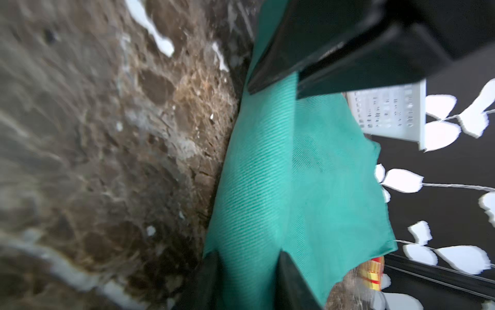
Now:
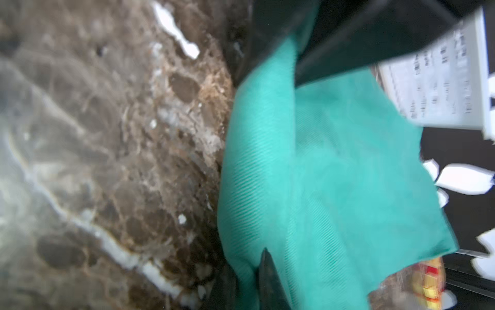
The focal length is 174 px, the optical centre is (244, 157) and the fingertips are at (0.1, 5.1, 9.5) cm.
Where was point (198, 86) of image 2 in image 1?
[172, 86]
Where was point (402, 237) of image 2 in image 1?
[358, 240]
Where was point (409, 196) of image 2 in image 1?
[366, 204]
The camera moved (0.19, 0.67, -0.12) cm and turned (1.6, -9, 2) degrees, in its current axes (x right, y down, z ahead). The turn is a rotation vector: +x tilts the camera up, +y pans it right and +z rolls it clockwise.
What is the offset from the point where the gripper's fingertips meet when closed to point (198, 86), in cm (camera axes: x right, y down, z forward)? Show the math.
In image 1: (172, 86)
Lens distortion: small, but non-square pixels can throw off triangulation
Depth: about 10.0 cm
Right of the camera: about -2.7 cm
Down from the camera: about -3.8 cm
From the fingertips = (right, down, depth) - fingertips = (-2.7, -3.8, 10.0) - (0.1, 5.1, 9.5) = (-2.8, -8.9, 0.5) cm
Between the fingers? no
